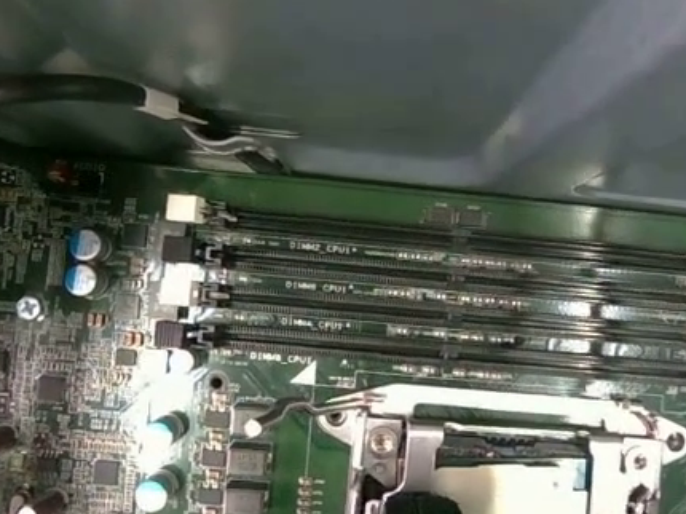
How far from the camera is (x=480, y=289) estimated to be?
169 mm

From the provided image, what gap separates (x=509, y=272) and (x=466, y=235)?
1.5 cm

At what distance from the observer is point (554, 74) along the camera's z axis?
0.095 m

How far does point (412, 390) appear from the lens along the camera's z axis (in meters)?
0.168

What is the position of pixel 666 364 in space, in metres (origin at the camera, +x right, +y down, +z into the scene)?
(0.089, 0.030, 0.167)

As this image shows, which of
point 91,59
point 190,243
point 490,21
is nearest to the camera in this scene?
point 490,21

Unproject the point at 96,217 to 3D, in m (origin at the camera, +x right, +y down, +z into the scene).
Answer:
(-0.065, -0.010, 0.171)

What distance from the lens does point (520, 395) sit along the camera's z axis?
0.550 ft

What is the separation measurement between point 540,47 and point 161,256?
0.101 meters

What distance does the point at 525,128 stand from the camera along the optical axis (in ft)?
0.397

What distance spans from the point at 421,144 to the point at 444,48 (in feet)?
0.180

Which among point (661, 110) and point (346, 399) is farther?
point (346, 399)

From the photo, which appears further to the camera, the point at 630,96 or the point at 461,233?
the point at 461,233

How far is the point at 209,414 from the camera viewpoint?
0.550 ft

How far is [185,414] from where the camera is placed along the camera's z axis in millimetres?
168

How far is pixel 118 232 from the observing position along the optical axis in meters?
0.171
